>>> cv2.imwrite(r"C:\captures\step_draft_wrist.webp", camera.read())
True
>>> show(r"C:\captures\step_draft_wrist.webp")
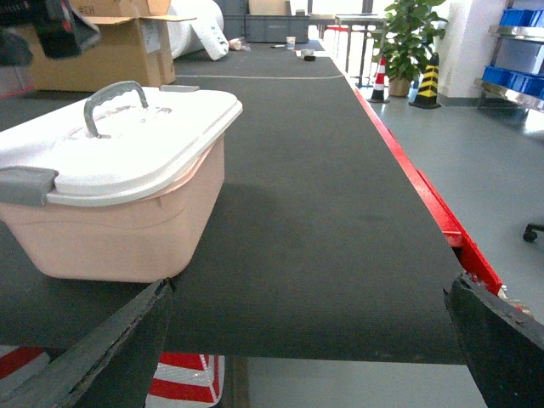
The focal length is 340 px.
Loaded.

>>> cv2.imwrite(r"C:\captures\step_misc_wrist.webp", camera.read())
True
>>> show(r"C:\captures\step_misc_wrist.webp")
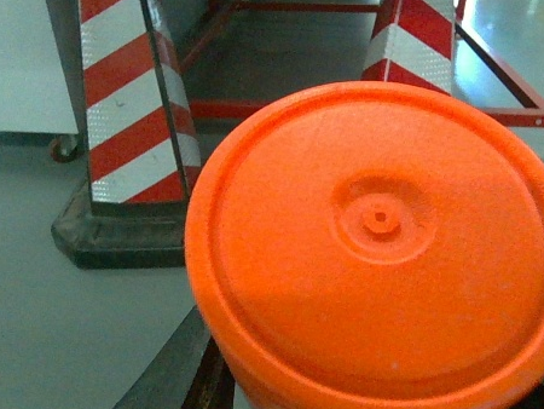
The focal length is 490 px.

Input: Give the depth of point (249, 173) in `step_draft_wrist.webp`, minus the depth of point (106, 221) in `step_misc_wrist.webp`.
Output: -315 mm
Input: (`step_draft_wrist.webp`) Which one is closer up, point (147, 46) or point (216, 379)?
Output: point (216, 379)
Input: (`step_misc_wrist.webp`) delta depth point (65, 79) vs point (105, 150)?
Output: 282 mm
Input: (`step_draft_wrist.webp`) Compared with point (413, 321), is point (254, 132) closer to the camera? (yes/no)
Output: no
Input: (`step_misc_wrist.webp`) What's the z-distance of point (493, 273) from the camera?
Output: 60 mm
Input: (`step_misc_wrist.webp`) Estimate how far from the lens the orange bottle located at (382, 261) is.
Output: 63 mm
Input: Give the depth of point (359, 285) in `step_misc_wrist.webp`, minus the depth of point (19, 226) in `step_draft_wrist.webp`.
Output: -291 mm
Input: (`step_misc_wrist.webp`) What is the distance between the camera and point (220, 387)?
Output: 80 mm
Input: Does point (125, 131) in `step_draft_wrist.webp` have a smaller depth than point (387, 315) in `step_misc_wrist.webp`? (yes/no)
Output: no
